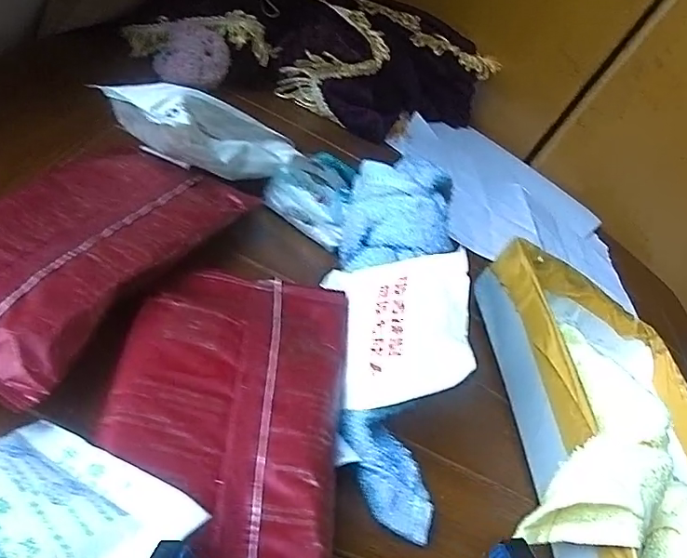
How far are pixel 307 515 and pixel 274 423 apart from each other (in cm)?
3.3

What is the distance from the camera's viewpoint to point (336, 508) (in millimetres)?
190

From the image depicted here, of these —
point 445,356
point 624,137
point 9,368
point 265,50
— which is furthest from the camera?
point 624,137

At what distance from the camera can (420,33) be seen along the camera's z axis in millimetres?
577

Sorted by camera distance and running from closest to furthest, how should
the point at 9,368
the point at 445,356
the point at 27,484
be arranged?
the point at 27,484 < the point at 9,368 < the point at 445,356

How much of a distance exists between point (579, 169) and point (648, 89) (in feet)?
0.489

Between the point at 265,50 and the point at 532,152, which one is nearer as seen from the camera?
the point at 265,50

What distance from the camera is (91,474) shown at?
0.132 m

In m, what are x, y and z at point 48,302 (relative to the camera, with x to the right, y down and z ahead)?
(-0.093, 0.004, 0.165)

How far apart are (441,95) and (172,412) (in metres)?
0.530

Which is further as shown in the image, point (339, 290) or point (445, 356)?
point (339, 290)

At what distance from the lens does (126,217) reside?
22.0cm

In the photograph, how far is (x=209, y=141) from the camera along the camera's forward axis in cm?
26.7

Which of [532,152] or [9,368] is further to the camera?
[532,152]

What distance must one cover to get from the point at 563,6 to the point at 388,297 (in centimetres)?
57.0

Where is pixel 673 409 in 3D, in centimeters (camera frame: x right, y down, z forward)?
(25.2, 8.8, 37.7)

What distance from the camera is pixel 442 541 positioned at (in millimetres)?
205

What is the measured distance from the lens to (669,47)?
1.957ft

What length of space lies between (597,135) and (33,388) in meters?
0.717

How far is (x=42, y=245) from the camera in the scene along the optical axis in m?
0.185

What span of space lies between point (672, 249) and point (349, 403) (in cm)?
73.7

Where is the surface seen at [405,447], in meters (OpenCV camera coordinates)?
(0.025, 0.066, 0.218)

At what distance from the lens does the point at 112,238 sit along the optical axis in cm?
20.3
